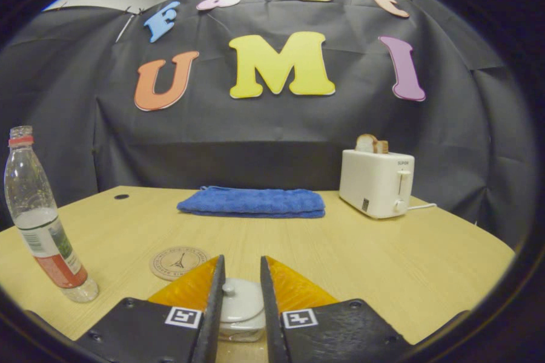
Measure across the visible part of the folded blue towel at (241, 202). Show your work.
Physical size ≈ 35.5 cm
Endpoints: (185, 200), (325, 205)
Size in the image = √((325 - 185)² + (205 - 200)²) = 140 px
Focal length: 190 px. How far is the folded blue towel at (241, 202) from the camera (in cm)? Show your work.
Depth = focal length · physical size / size in the image = 190 · 35.5 / 140 = 48.2 cm
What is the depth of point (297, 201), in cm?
45.3
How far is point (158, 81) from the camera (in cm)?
68.9
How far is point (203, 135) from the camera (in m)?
0.659
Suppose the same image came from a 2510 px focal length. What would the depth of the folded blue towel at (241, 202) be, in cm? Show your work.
Depth = focal length · physical size / size in the image = 2510 · 35.5 / 140 = 636.5 cm
